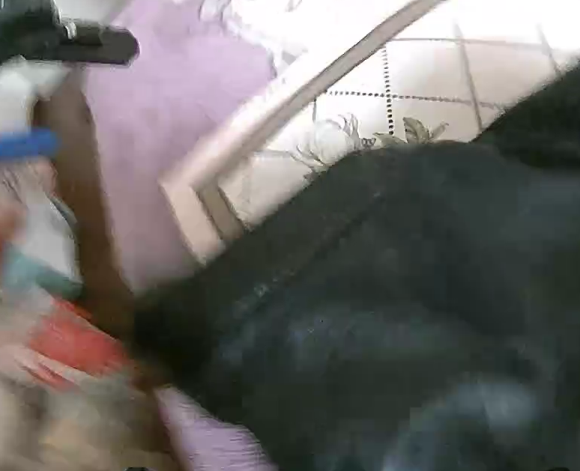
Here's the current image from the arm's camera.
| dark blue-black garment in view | True |
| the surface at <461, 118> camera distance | 0.204m |
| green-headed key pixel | Green-headed key not visible |
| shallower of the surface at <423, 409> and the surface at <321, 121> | The surface at <423, 409> |
